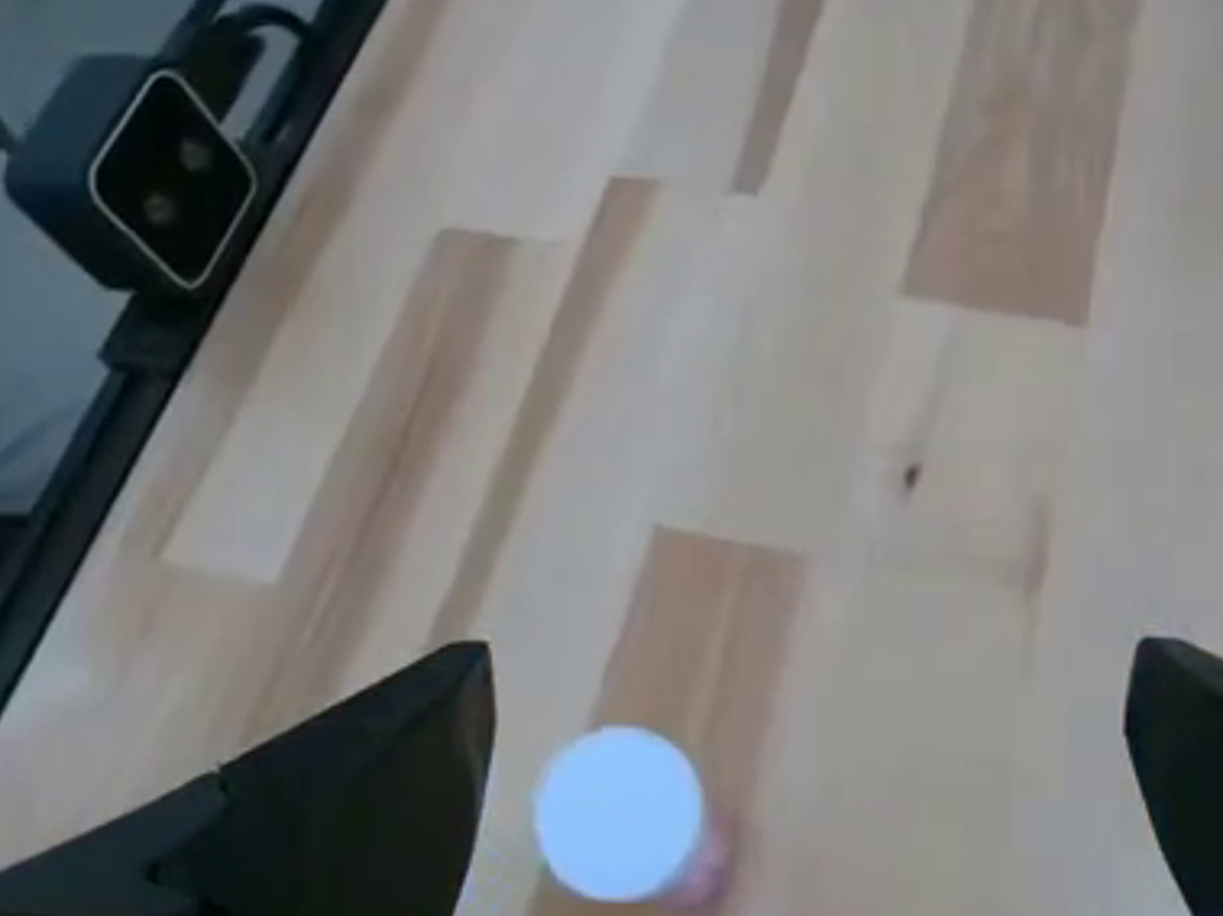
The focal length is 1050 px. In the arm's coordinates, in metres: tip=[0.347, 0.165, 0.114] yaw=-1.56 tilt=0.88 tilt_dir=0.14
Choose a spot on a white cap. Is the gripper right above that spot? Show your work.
White cap: pixel (622, 797)
Going straight down, the gripper lands at: (861, 880)
Gap right in the picture ~ -0.035 m
Gap up in the picture ~ 0.002 m
Picture right, in the arm's axes = (cos(yaw), sin(yaw)) = (cos(-1.56), sin(-1.56)) = (0.011, -1.000)
Picture up, in the arm's axes = (-sin(yaw), cos(yaw)) = (1.000, 0.011)
Move = gap right * picture right + gap up * picture up = -0.035 * (0.011, -1.000) + 0.002 * (1.000, 0.011) = (0.002, 0.035) m
New position = tip + move = (0.347, 0.165) + (0.002, 0.035) = (0.349, 0.200) m
Distance to move = sqrt(0.002**2 + 0.035**2) = 0.035 m
Lined up (within 0.02 m)? 0.035 >= 0.02, so no
